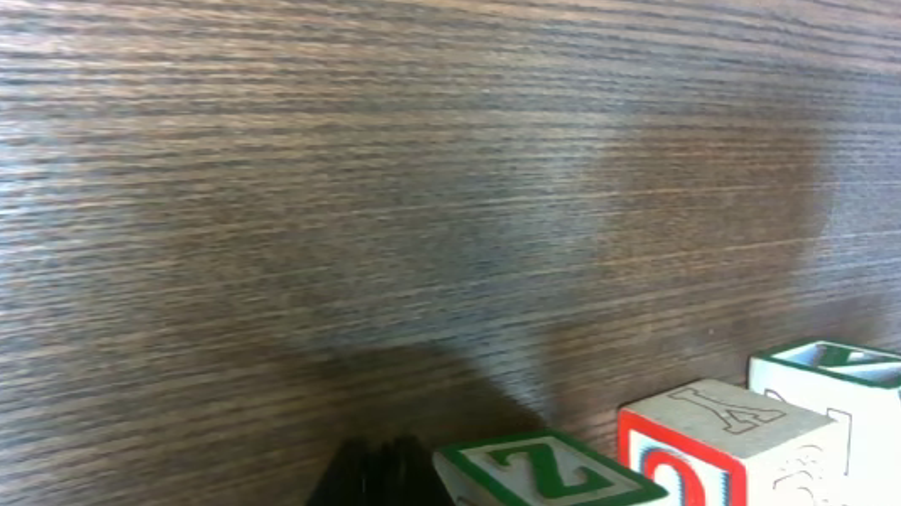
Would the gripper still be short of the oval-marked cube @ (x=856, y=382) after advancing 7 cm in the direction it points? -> no
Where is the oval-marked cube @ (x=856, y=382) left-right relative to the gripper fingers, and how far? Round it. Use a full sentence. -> The side offset from the fingertips to the oval-marked cube @ (x=856, y=382) works out to 11 cm right.
